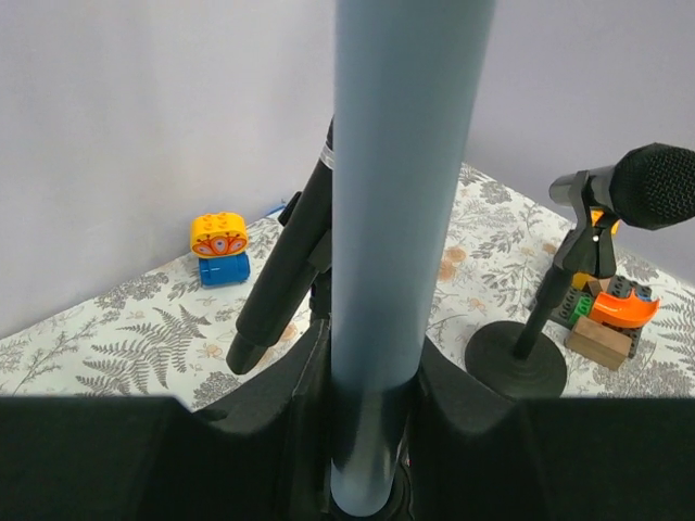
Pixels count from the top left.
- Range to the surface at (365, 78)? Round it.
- 6 cm
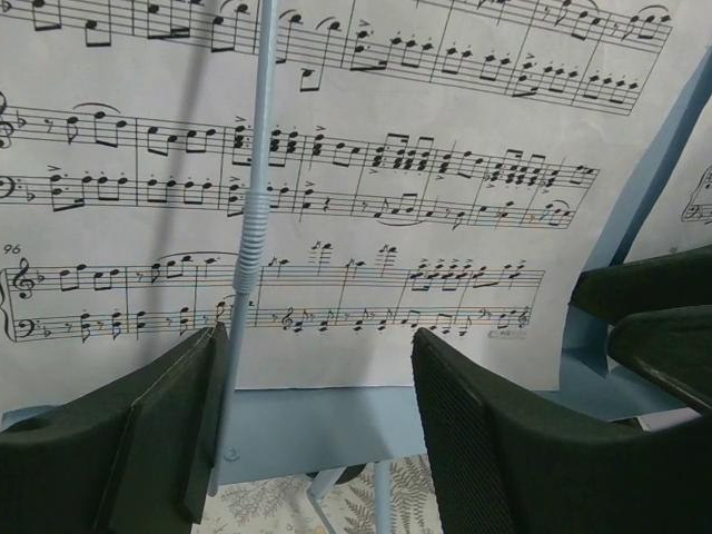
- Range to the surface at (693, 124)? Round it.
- 16 cm
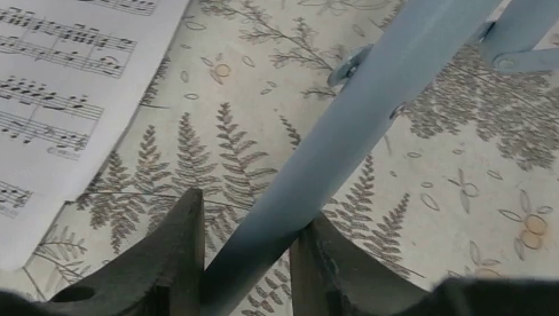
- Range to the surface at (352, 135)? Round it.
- 10 cm
